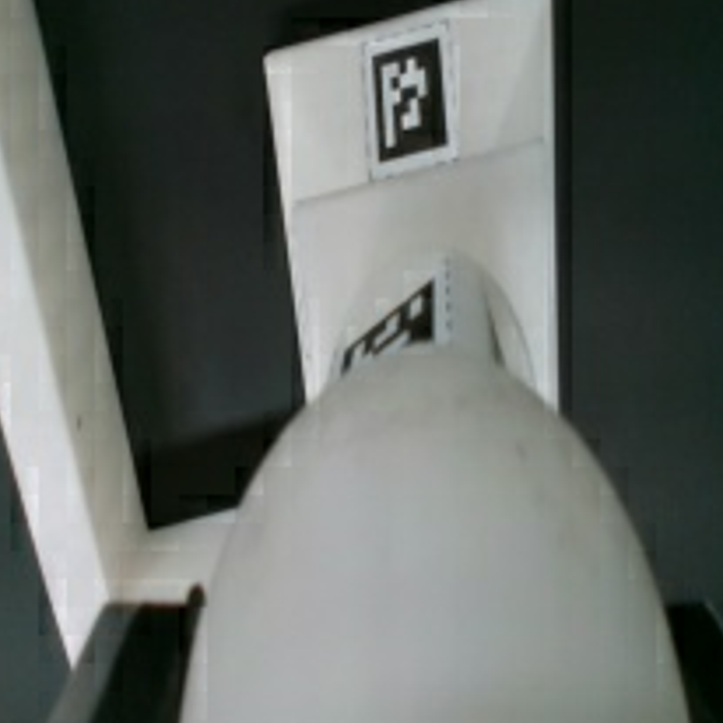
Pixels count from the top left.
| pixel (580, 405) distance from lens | 19.5 cm |
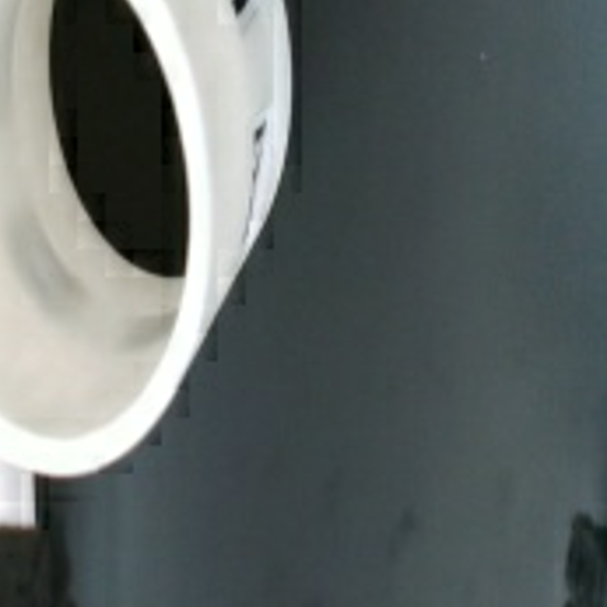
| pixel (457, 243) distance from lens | 20.5 cm |
